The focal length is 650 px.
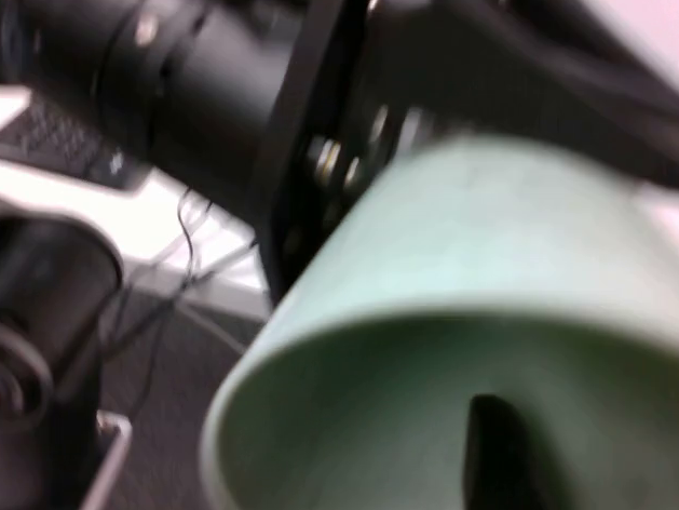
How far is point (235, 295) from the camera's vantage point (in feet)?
2.146

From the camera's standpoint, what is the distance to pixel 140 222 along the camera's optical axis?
69.1 cm

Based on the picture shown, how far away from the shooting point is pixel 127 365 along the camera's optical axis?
0.783m

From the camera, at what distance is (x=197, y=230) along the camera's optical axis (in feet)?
2.233

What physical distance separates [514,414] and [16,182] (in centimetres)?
69.8

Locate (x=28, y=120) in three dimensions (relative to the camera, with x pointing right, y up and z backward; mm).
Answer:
(-358, 155, -755)

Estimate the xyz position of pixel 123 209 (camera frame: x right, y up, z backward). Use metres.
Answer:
(-0.231, 0.049, -0.700)

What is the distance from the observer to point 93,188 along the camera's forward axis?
0.710 metres

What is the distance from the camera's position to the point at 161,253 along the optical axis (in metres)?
0.662

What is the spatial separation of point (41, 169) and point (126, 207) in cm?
9.9

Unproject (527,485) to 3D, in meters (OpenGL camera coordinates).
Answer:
(0.024, -0.030, -0.084)

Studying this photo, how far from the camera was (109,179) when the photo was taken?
71.3 cm

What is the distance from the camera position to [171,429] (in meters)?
0.806

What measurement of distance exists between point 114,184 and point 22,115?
16.1 cm

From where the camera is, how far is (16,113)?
2.498 feet
